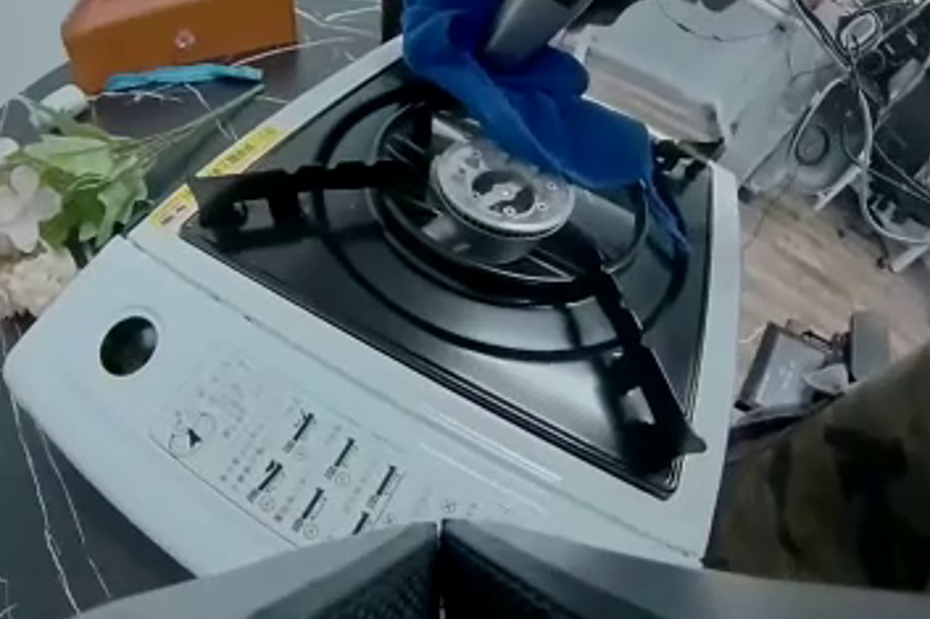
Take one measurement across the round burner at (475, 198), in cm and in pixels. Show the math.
Actual size ≈ 6.2 cm
Edge pixels: (429, 174), (547, 238)
Size in pixels = sqrt((547 - 429)^2 + (238 - 174)^2) = 134 px
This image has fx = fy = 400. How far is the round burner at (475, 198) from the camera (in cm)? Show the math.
Distance from the camera = focal length * actual size / size in pixels = 400 * 6.2 / 134 = 18.5 cm
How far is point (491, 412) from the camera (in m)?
0.127
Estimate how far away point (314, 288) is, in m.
0.140
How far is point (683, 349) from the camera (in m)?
0.151
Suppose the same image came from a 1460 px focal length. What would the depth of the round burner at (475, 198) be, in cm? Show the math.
Distance from the camera = focal length * actual size / size in pixels = 1460 * 6.2 / 134 = 67.6 cm
